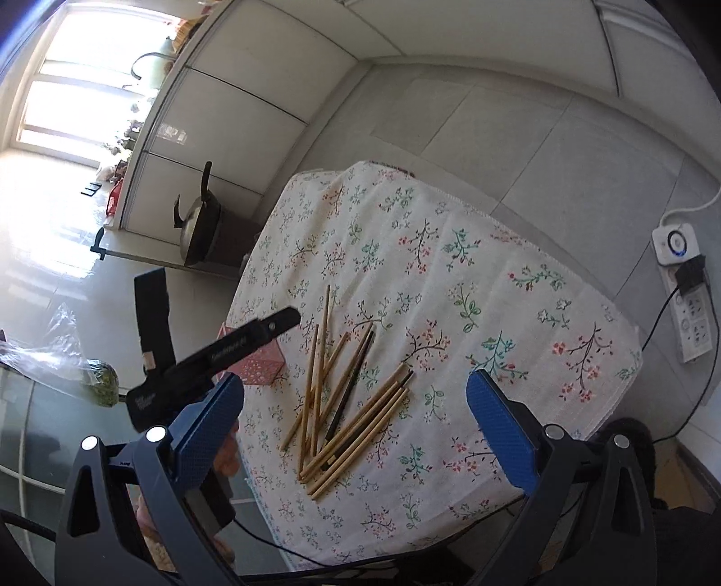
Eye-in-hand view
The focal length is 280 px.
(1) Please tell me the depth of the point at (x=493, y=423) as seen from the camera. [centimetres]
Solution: 8.5 cm
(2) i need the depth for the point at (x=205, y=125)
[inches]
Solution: 34.9 in
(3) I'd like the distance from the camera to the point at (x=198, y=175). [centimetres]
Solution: 101.9 cm
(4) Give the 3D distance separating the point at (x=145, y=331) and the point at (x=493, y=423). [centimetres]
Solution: 22.0 cm
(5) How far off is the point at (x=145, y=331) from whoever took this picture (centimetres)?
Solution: 16.1 cm
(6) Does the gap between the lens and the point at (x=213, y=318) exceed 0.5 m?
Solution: Yes
